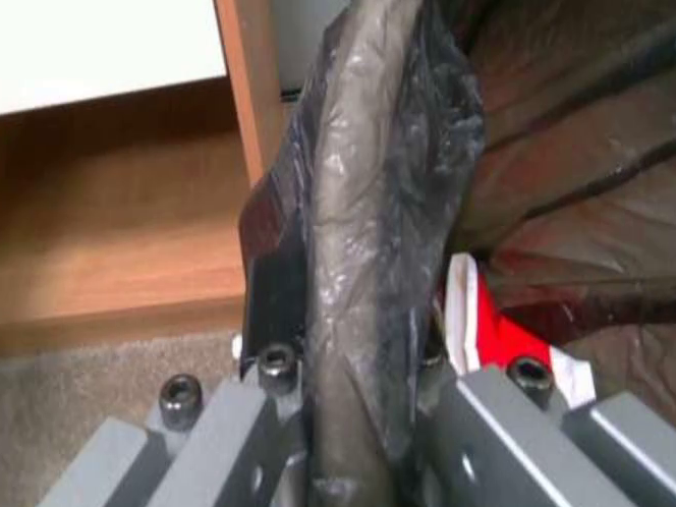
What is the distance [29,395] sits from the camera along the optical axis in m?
0.570

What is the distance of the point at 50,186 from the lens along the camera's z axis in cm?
64.0

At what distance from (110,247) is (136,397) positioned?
14.2 cm

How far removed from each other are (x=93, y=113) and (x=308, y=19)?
34.0 cm

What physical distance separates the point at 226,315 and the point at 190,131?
22.4 cm

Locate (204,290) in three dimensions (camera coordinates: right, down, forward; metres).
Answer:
(-0.154, 0.032, 0.563)

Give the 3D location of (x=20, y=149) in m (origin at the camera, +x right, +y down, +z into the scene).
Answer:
(-0.463, -0.114, 0.673)

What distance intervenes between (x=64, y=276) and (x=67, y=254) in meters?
0.026

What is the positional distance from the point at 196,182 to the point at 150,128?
11.9cm

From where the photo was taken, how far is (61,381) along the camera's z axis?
1.901ft

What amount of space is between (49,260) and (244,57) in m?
0.369

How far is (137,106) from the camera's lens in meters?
0.715

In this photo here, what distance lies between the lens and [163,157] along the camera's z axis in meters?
0.665

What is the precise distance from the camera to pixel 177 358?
1.956 feet

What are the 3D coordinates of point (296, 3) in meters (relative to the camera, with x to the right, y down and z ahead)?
(-0.056, -0.254, 0.660)

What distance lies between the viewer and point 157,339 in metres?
0.608

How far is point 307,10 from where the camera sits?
667 mm

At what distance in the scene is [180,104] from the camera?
28.23 inches
